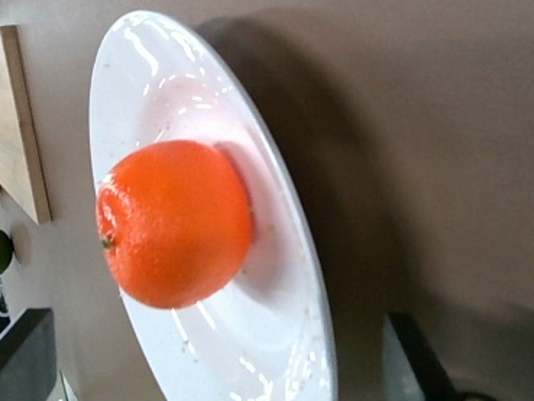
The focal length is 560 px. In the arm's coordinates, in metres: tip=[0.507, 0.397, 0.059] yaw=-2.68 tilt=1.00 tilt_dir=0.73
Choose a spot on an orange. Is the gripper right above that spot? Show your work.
Orange: pixel (172, 204)
Where the gripper would land: (377, 255)
Gap right in the picture ≈ -0.073 m
Gap up in the picture ≈ 0.001 m
Picture right, in the arm's axes = (cos(yaw), sin(yaw)) = (cos(-2.68), sin(-2.68)) = (-0.895, -0.445)
Picture up, in the arm's axes = (-sin(yaw), cos(yaw)) = (0.445, -0.895)
Move = gap right × picture right + gap up × picture up = -0.073 × (-0.895, -0.445) + 0.001 × (0.445, -0.895) = (0.066, 0.032) m
Goal = tip + move = (0.507, 0.397) + (0.066, 0.032) = (0.573, 0.429) m
Distance to move = √(0.066² + 0.032²) = 0.073 m
Lined up (within 0.02 m)? 0.073 ≥ 0.02, so no
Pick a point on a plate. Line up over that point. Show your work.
Plate: pixel (239, 361)
Where the gripper would land: (377, 255)
Gap right in the picture ≈ -0.071 m
Gap up in the picture ≈ -0.093 m
Picture right, in the arm's axes = (cos(yaw), sin(yaw)) = (cos(-2.68), sin(-2.68)) = (-0.895, -0.445)
Picture up, in the arm's axes = (-sin(yaw), cos(yaw)) = (0.445, -0.895)
Move = gap right × picture right + gap up × picture up = -0.071 × (-0.895, -0.445) + (-0.093) × (0.445, -0.895) = (0.022, 0.115) m
Goal = tip + move = (0.507, 0.397) + (0.022, 0.115) = (0.529, 0.512) m
Distance to move = √(0.022² + 0.115²) = 0.117 m
Lined up to begin with (within 0.02 m)? 0.117 ≥ 0.02, so no
